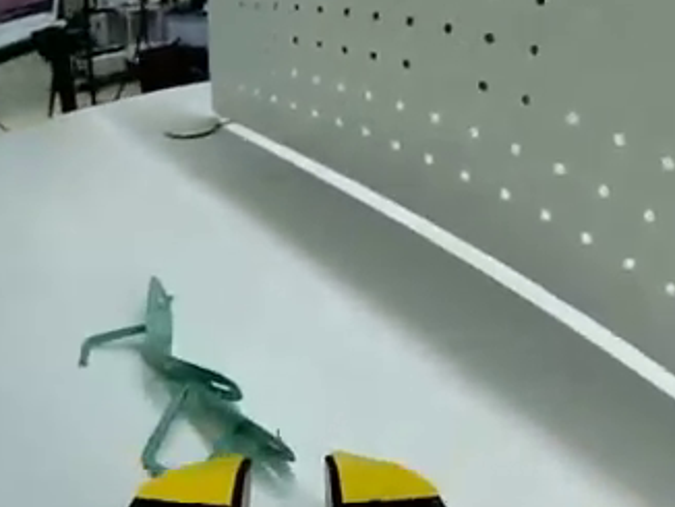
Q1. How far off is the hooks located at x=177, y=383 from whoever took this picture? Tell me briefly.
A1. About 0.161m from the camera.

Q2. camera to the plate located at x=611, y=52 distance pls
Tell me briefly.
A2. About 0.148m.

Q3. Camera distance of the spot at pixel x=7, y=468? Answer in a sentence.
A3. It's 0.113m away.

Q4. how far away is the spot at pixel x=408, y=278 from the camera in this shot
Answer in a sentence.
A4. It's roughly 0.235m from the lens.

Q5. How much extra distance from the camera does the spot at pixel x=131, y=87 have compared with the spot at pixel x=210, y=350? Answer in a sentence.
A5. The spot at pixel x=131, y=87 sits 3.425m further back.

